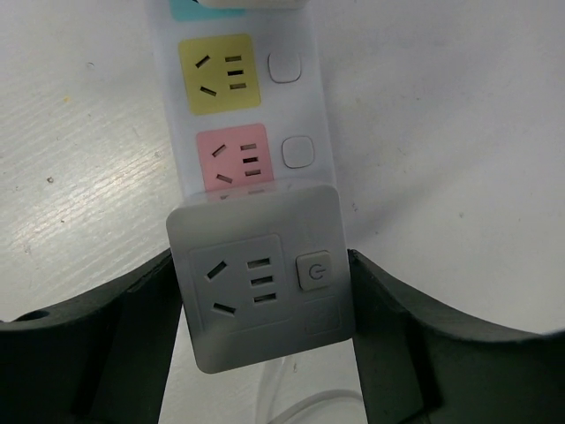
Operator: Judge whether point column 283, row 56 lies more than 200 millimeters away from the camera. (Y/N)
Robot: N
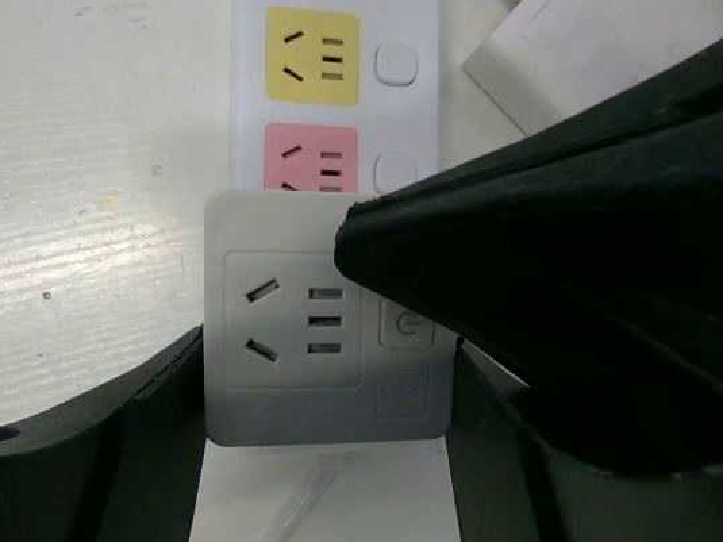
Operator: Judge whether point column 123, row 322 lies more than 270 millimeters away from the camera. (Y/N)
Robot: N
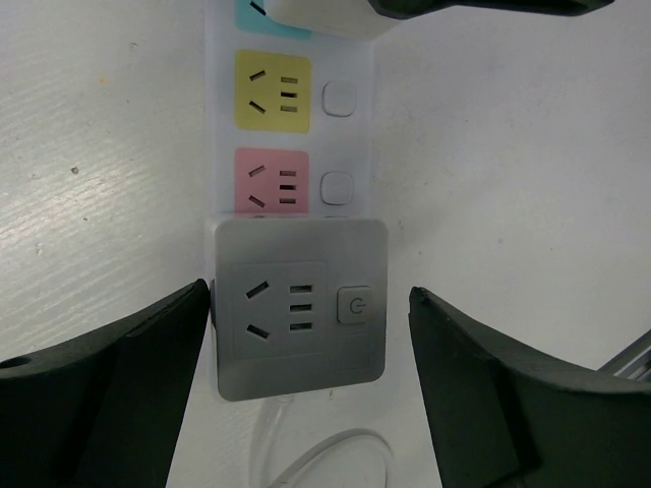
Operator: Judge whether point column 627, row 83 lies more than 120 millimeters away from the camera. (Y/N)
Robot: Y
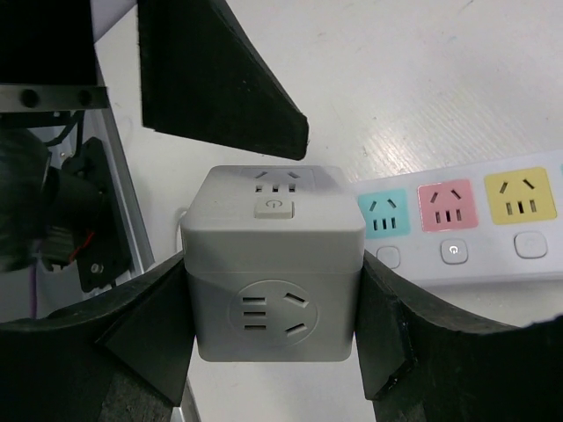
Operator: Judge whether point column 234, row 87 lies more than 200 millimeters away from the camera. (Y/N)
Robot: N
